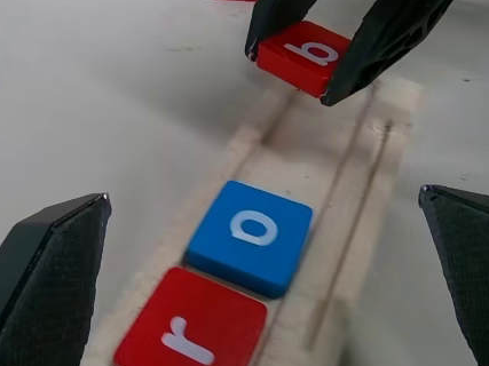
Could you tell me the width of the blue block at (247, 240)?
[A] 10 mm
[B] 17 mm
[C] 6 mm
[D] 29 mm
[D] 29 mm
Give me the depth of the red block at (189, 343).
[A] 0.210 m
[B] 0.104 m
[B] 0.104 m
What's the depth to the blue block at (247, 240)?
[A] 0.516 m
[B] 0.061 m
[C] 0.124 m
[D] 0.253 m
[C] 0.124 m
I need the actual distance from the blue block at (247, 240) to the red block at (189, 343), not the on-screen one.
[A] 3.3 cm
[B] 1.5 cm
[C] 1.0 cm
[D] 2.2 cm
[A] 3.3 cm
